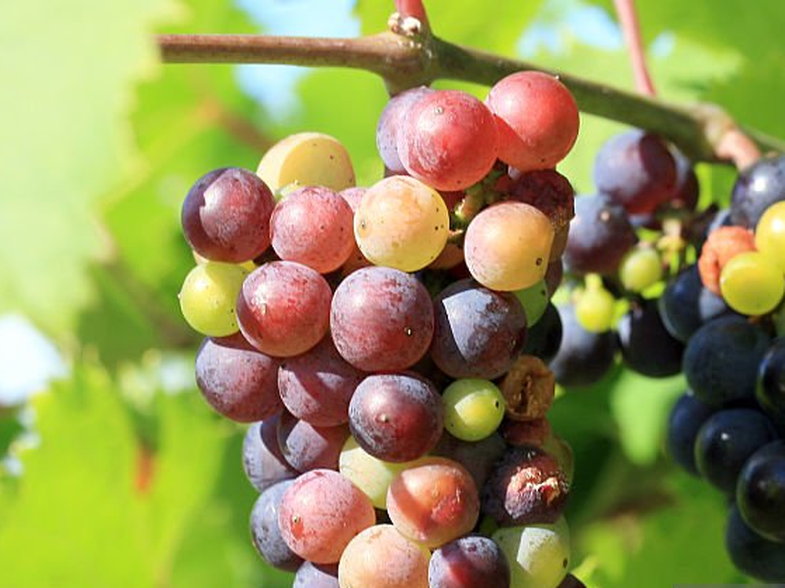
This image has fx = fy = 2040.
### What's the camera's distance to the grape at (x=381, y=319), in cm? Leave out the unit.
33

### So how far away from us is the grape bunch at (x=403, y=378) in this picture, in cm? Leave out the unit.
33

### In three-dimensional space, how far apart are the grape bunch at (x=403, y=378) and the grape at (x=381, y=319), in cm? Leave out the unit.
1

